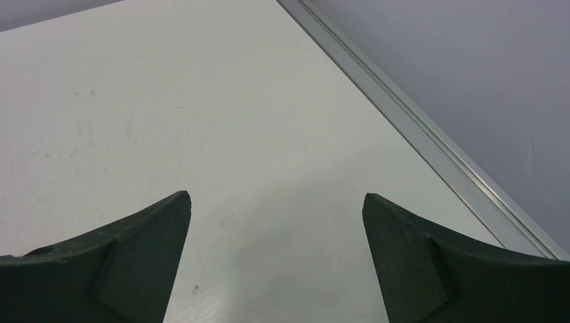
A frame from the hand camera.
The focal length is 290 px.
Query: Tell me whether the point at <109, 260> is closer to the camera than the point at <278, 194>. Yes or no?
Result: yes
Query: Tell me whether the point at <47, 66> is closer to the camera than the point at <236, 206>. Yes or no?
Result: no
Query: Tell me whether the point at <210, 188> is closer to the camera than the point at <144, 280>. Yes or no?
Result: no
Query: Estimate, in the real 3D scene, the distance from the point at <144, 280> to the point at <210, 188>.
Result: 159 mm
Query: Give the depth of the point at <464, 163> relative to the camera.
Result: 270 mm
